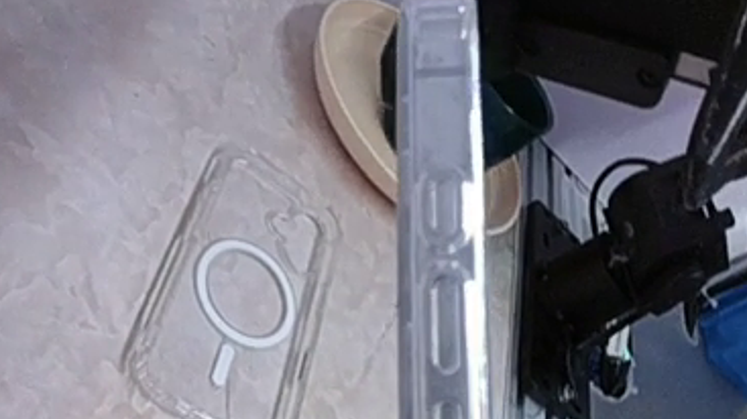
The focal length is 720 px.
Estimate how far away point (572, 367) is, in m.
0.49
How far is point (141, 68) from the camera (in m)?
0.35
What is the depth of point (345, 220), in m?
0.41
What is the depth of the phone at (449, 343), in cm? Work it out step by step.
Physical size ~ 1.0 cm
Edges: (399, 345), (486, 343)
Size in pixels = sqrt((486 - 399)**2 + (345 - 343)**2) = 87 px
Distance from the camera = focal length * physical size / size in pixels = 720 * 1.0 / 87 = 8.3 cm
